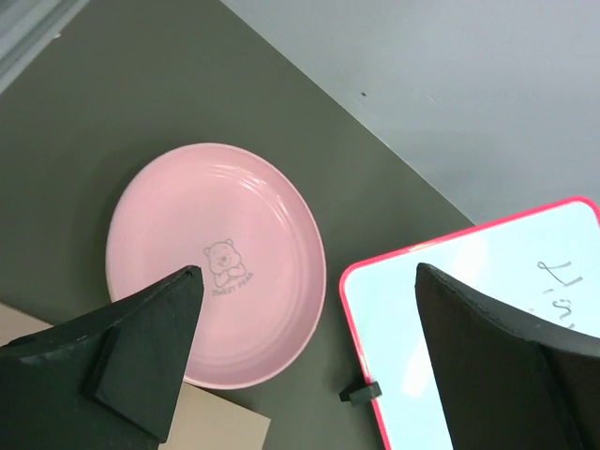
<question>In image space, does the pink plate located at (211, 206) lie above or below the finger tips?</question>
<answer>In the picture, the pink plate located at (211, 206) is above the finger tips.</answer>
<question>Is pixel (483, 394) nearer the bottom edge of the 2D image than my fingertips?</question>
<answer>Yes.</answer>
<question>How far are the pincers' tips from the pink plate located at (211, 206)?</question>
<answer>7.5 in from the fingertips.</answer>
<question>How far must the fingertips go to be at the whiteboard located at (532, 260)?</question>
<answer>Around 13.1 in, I'd say.</answer>
